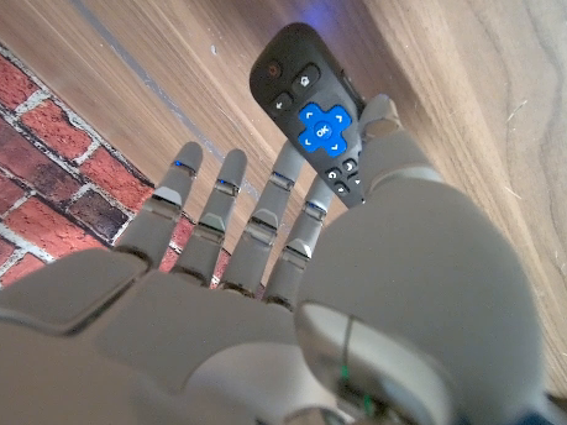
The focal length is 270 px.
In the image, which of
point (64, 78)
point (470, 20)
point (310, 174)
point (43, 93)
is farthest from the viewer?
point (43, 93)

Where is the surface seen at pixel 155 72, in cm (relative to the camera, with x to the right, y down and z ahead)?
(-13.8, -13.9, 29.2)

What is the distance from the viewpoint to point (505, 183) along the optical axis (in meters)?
0.201

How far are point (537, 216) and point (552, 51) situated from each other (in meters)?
0.113

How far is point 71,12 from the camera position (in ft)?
0.945

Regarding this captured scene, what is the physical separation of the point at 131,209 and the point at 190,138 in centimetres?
25.3

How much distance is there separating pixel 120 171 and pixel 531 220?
59.6 cm

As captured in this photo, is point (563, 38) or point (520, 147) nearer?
point (563, 38)

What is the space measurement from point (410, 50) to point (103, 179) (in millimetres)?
533

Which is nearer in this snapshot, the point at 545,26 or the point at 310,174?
the point at 545,26

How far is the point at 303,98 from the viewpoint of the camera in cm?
12.6

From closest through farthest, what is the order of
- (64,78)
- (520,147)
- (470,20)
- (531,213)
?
(470,20), (520,147), (531,213), (64,78)

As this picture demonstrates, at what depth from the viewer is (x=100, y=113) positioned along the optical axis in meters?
0.425

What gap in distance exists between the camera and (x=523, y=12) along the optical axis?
0.452 ft

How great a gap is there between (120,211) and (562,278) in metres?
0.605

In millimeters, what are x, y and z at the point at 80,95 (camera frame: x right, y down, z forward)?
(-317, -168, 418)

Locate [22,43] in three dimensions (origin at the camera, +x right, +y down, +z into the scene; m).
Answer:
(-0.378, -0.225, 0.387)

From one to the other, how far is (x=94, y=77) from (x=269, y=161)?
0.266 m

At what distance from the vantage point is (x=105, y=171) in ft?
1.668

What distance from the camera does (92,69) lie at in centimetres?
34.8

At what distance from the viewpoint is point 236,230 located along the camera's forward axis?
19.71 inches

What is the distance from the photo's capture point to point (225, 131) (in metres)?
0.309

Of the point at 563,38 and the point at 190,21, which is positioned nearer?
the point at 563,38
